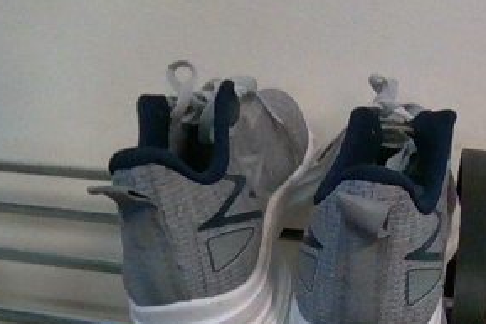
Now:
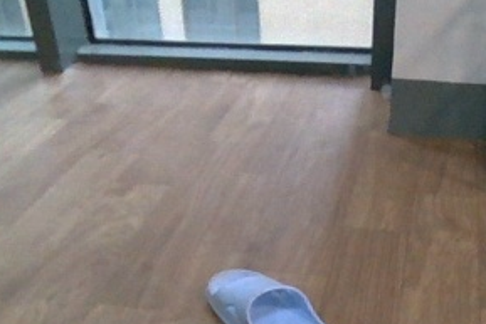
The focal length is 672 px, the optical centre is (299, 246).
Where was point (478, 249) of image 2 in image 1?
hidden
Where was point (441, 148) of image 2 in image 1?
hidden
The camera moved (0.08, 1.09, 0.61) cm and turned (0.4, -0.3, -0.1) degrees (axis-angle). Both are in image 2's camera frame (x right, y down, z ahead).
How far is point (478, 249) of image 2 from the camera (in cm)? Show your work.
Match in image 1: hidden, so can't triangulate
Depth ~ 105.6 cm
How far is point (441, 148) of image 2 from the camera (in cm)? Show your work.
Match in image 1: hidden, so can't triangulate
Depth ~ 137.6 cm
